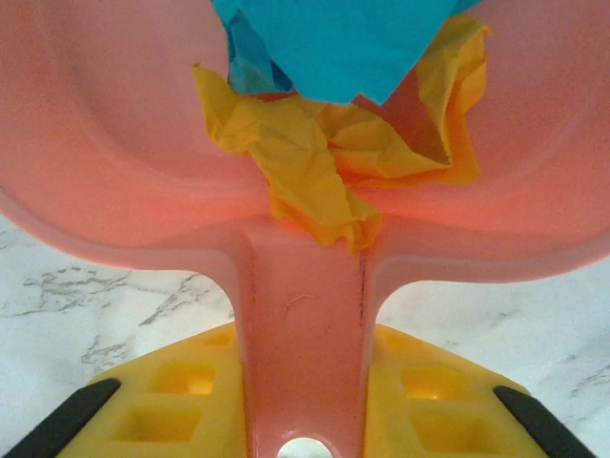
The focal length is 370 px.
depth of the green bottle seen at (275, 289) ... can't see any green bottle
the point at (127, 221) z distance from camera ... 78 millimeters
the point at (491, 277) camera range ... 63 millimeters
